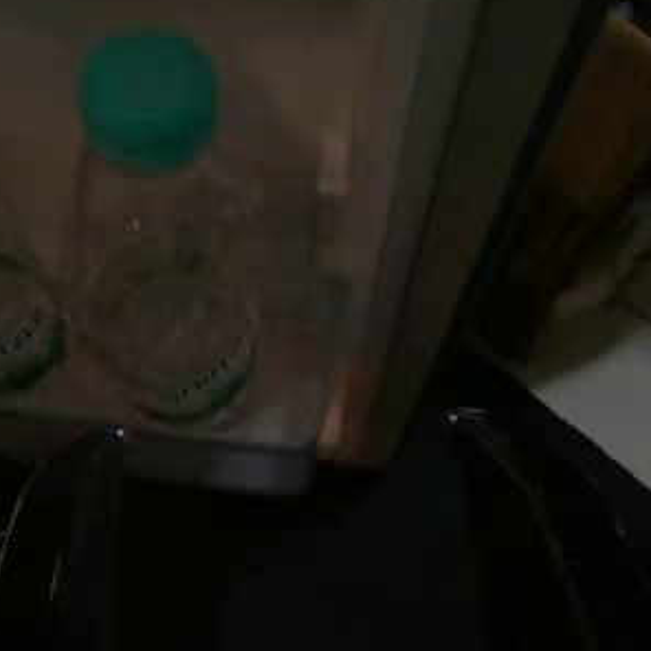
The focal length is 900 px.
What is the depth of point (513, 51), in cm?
13.5
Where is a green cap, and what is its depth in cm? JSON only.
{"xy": [150, 102], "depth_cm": 14.0}
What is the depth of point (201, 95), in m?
0.141
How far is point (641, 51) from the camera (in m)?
0.235
